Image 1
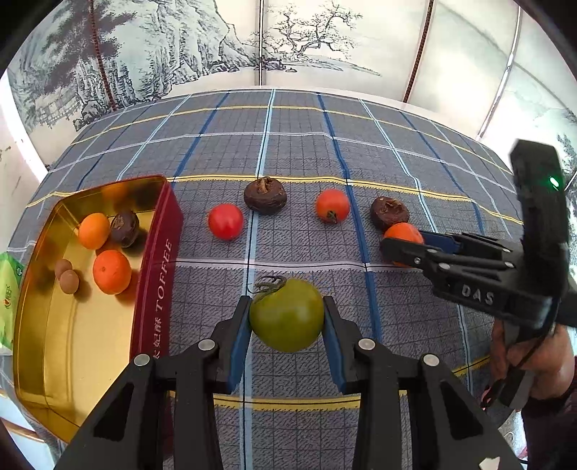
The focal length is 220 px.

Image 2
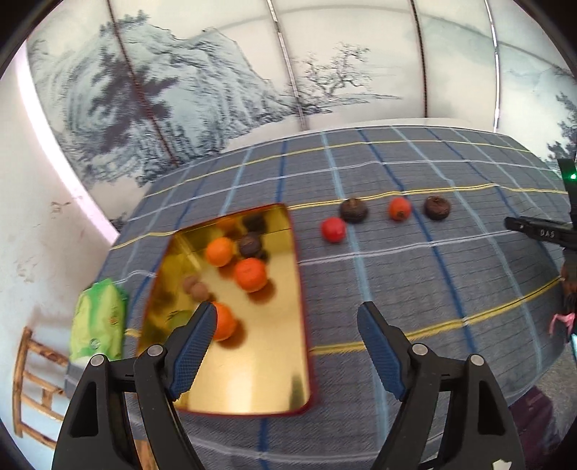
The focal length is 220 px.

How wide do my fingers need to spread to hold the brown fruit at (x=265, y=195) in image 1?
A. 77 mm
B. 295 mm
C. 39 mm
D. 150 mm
C
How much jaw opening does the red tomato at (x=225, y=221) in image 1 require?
32 mm.
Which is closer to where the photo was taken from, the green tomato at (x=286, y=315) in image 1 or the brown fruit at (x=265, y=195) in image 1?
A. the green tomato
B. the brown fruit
A
